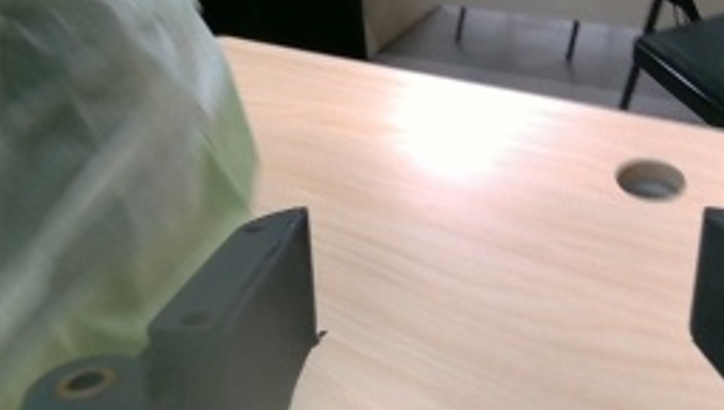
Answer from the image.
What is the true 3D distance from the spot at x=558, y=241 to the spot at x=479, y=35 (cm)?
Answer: Straight line: 189.9 centimeters.
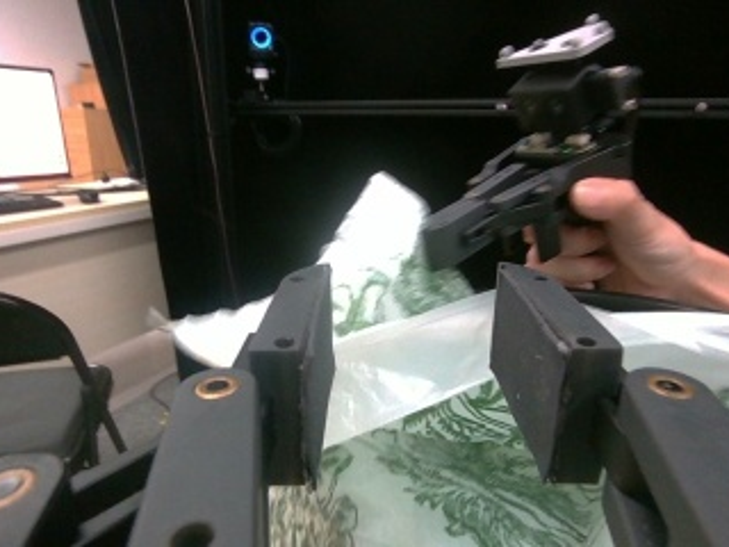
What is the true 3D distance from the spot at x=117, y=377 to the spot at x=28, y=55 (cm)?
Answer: Straight line: 345.9 centimeters.
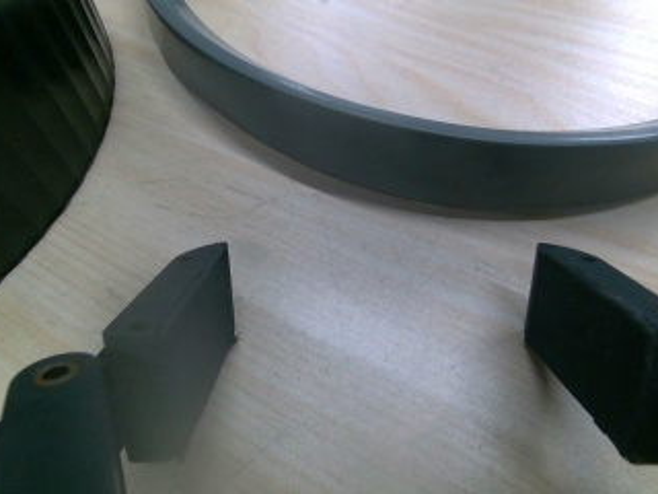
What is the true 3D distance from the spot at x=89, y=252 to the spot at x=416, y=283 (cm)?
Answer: Straight line: 8.5 centimeters.
